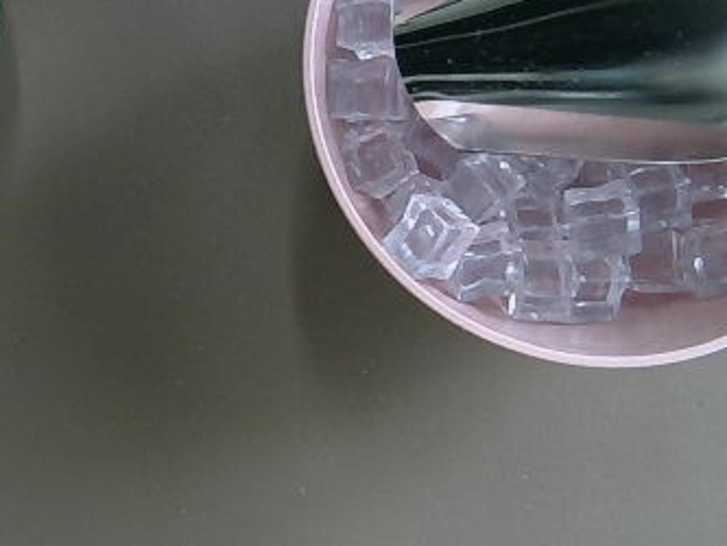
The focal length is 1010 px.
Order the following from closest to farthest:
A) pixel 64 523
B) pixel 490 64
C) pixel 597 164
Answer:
pixel 490 64 → pixel 597 164 → pixel 64 523

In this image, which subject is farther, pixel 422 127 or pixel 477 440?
pixel 477 440

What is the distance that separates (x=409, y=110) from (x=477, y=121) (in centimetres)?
2.5

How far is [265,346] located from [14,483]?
114mm

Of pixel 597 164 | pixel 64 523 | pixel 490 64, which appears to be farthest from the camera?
pixel 64 523

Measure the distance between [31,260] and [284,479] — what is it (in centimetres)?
13.6

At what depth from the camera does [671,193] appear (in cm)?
36.9

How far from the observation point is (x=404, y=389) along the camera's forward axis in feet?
1.361

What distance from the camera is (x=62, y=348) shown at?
0.406 meters

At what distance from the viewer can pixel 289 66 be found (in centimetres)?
42.3

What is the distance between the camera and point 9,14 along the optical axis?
41.6 cm

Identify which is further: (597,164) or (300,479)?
(300,479)

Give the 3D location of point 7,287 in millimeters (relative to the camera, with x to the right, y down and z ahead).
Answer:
(-145, 6, 406)

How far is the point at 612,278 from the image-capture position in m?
0.371

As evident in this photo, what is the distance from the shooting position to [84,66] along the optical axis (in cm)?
41.6

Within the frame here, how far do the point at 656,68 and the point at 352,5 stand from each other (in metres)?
0.103

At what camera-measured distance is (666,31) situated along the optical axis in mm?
323

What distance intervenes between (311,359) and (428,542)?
0.286 ft

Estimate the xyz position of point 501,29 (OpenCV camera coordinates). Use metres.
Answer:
(0.045, -0.081, 0.336)

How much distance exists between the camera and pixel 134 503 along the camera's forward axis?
1.321ft

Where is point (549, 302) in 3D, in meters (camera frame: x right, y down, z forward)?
(0.067, 0.011, 0.370)

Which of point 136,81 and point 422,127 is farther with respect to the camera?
point 136,81

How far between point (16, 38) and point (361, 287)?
179 mm
